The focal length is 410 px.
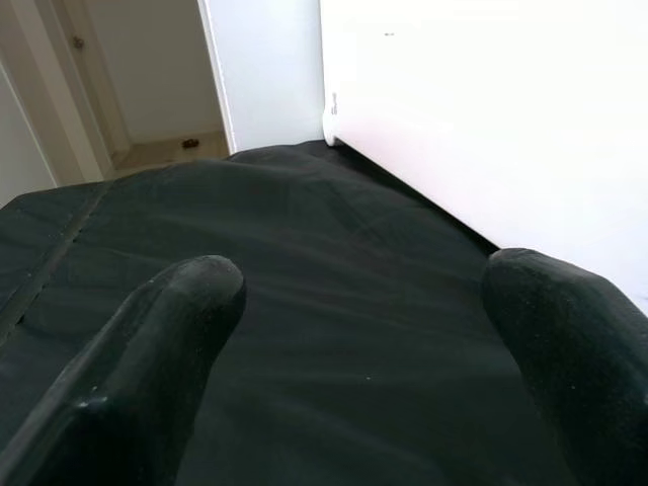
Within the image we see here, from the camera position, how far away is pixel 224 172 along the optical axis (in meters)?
0.49

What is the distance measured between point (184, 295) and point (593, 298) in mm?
71

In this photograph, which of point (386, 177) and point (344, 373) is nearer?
point (344, 373)

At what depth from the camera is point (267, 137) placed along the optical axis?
0.58 m

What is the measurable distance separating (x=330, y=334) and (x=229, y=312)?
0.15 m

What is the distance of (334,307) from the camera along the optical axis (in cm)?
24.7

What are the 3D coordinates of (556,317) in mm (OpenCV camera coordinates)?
(41, 13, 74)

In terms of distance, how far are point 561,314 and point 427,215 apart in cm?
27.4

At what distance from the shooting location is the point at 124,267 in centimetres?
31.7

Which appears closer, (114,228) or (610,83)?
(610,83)

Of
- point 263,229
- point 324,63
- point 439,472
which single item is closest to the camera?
point 439,472

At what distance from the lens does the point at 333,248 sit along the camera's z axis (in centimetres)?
31.1

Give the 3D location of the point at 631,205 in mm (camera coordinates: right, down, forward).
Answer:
(163, -20, 220)

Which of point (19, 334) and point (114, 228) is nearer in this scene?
point (19, 334)

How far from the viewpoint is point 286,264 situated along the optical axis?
0.30m

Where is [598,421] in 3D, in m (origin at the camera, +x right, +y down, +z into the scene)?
(0.042, 0.027, 0.063)

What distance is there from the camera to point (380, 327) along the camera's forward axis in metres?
0.23

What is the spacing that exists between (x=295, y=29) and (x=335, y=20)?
5.4 centimetres

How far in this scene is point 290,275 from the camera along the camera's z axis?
0.28 m

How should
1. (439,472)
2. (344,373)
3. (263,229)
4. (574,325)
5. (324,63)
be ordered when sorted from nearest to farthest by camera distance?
(574,325) < (439,472) < (344,373) < (263,229) < (324,63)

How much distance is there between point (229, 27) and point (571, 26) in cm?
41.0

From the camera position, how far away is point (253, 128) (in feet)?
1.88

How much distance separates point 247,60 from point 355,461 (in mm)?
506
